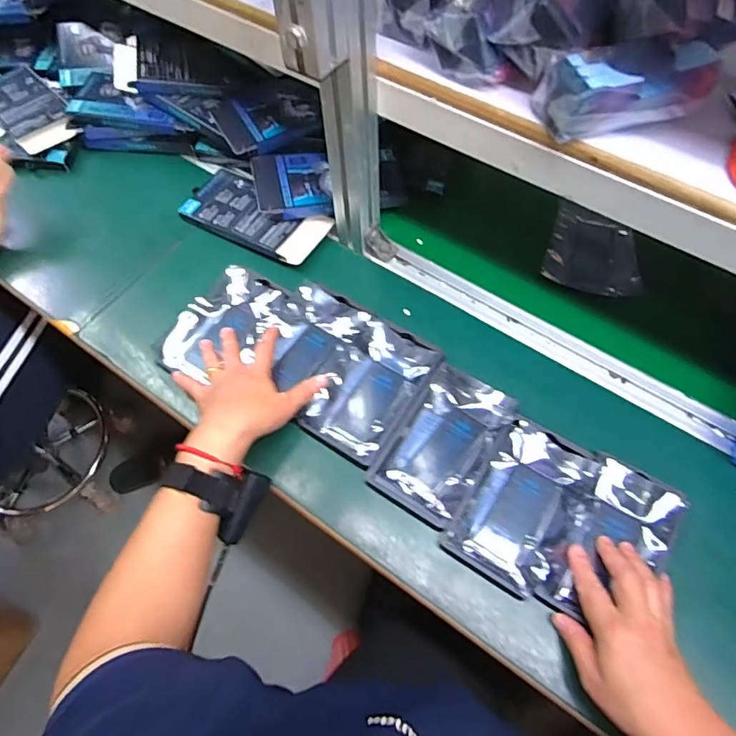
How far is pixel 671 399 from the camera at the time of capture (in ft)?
1.781

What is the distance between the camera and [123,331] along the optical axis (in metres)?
0.595

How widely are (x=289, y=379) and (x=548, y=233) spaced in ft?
1.247

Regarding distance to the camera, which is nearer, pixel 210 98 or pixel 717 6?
pixel 717 6

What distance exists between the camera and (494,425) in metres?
0.519

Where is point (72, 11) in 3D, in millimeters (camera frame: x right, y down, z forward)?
(-452, -546, 765)

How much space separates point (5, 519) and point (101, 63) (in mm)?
948

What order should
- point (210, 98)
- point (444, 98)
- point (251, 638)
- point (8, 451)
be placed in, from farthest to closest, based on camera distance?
1. point (251, 638)
2. point (8, 451)
3. point (210, 98)
4. point (444, 98)

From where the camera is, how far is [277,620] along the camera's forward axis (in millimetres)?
1222

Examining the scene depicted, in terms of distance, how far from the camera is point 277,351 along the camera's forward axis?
22.46 inches

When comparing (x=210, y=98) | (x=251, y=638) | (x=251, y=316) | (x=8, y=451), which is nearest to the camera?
(x=251, y=316)

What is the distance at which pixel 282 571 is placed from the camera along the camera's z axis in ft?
3.513

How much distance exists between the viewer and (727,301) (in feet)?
1.833

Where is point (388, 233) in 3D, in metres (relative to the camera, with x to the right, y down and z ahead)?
(0.027, -0.178, 0.663)

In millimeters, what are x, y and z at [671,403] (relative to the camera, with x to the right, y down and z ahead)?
(329, 38, 543)

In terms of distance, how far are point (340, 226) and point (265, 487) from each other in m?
0.328

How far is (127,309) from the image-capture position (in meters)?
0.617

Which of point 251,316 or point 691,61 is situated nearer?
point 691,61

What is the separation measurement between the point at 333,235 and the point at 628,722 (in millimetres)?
571

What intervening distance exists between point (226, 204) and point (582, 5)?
0.449 m

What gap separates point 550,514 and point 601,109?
0.350 meters

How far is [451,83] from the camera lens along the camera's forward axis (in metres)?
0.445

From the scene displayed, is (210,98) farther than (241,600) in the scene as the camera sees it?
No
